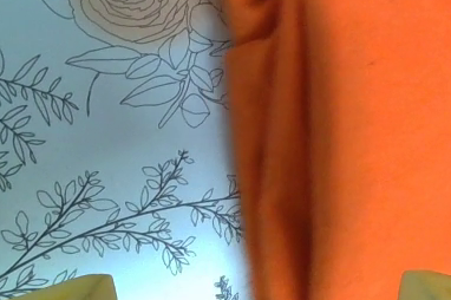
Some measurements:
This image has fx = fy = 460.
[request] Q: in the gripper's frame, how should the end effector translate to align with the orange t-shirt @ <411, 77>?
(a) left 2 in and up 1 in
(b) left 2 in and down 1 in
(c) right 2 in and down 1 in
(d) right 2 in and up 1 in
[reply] d
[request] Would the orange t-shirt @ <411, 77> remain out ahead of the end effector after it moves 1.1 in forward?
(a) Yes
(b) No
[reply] a
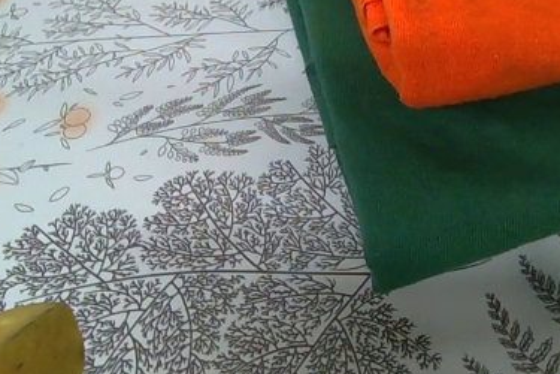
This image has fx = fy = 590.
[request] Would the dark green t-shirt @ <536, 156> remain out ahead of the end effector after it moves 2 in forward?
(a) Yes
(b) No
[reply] a
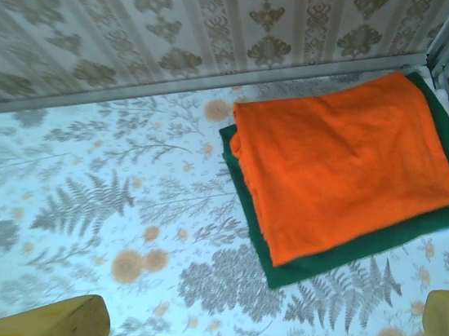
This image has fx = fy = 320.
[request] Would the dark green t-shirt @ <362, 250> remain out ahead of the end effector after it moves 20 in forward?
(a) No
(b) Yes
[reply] a
